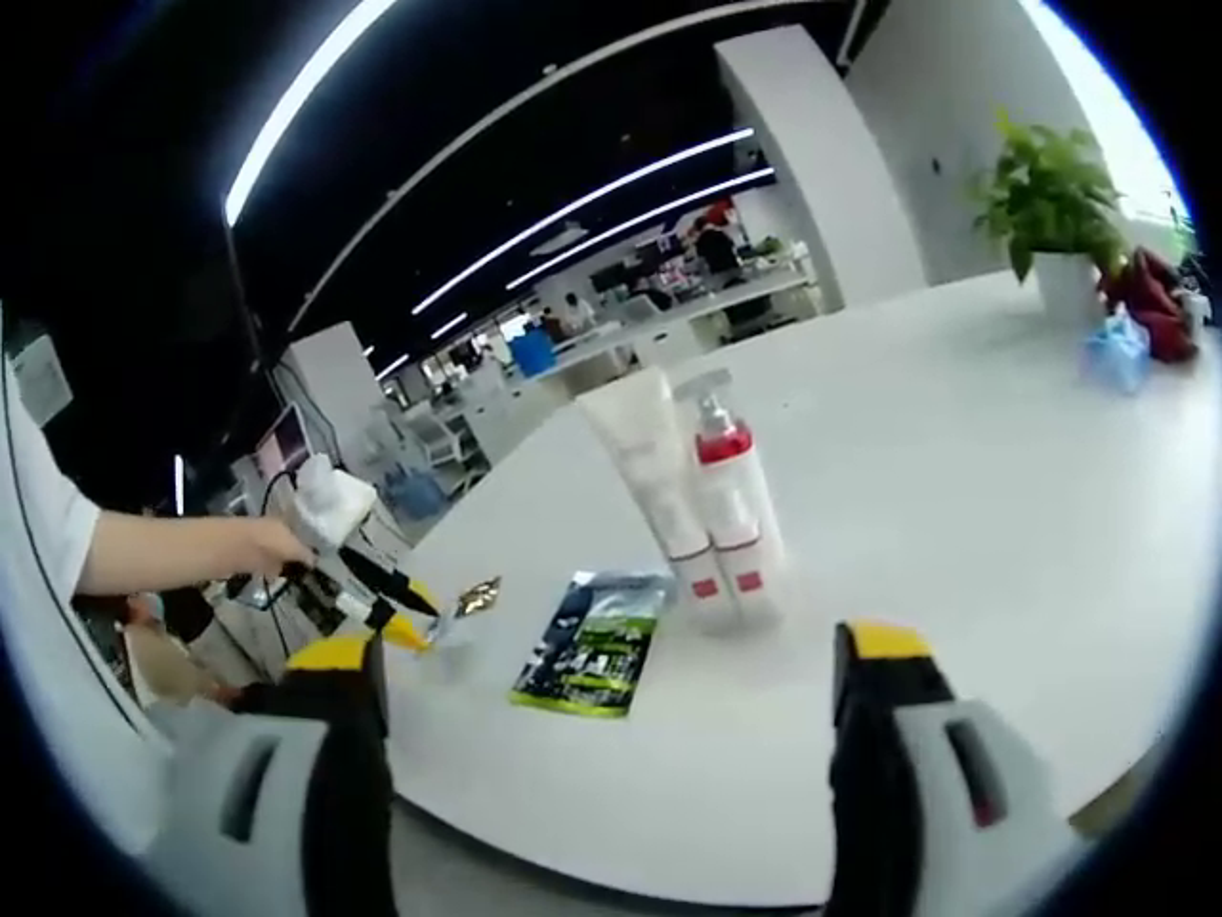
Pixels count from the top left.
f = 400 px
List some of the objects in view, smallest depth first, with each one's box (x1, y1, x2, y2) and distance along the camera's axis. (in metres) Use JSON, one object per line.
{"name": "white squeeze tube", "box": [577, 369, 733, 617], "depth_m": 0.252}
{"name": "green and black packet", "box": [510, 571, 674, 718], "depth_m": 0.288}
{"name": "small gold packet", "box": [454, 577, 502, 619], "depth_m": 0.455}
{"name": "computer monitor", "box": [254, 403, 313, 481], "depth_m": 0.635}
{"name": "office chair", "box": [403, 403, 475, 499], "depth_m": 3.434}
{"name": "blue plastic bag", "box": [384, 466, 447, 522], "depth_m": 3.449}
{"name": "computer monitor", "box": [634, 233, 684, 275], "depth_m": 4.477}
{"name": "computer monitor", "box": [590, 262, 630, 294], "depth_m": 4.860}

